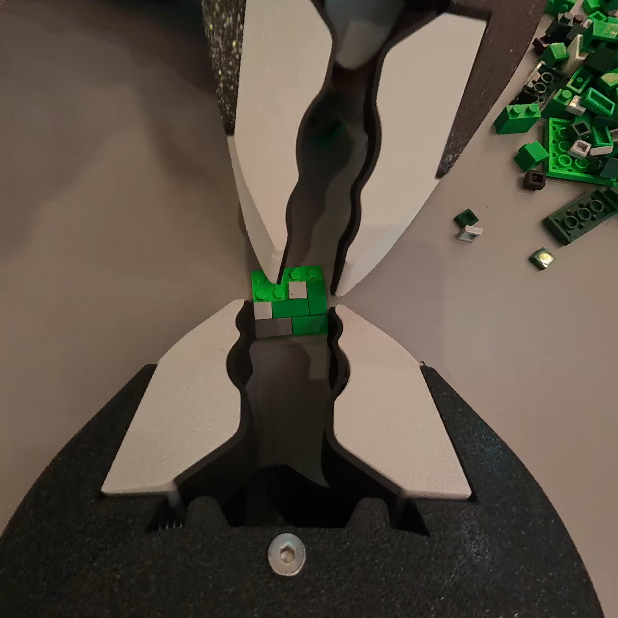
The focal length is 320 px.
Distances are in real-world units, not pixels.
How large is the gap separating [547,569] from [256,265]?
13.4 centimetres

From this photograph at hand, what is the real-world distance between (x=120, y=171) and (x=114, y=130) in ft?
0.083

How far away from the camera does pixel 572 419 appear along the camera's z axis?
142 millimetres

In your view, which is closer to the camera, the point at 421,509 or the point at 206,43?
the point at 421,509

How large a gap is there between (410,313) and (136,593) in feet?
0.446

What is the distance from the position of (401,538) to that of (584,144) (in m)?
0.207

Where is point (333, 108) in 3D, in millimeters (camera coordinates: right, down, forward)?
(12, -105, 180)

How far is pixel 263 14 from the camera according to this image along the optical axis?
98 millimetres

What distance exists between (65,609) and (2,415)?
13.0 centimetres

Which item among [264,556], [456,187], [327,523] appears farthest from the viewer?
[456,187]

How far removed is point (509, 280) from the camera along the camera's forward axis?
15.9cm

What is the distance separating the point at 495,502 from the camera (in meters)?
0.060

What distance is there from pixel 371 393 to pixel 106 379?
116 mm

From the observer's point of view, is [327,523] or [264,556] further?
[327,523]

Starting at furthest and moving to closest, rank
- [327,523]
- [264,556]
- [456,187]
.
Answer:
1. [456,187]
2. [327,523]
3. [264,556]

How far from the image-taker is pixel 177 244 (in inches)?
6.03

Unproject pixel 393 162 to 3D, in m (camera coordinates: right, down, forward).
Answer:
(0.027, -0.048, 0.113)

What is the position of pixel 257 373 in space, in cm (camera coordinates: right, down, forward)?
(-2.3, 2.9, 13.8)

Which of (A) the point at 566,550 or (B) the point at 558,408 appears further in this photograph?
(B) the point at 558,408

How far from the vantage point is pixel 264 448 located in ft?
0.425

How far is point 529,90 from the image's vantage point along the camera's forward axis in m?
0.180

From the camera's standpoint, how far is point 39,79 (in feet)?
0.571

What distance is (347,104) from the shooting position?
181mm
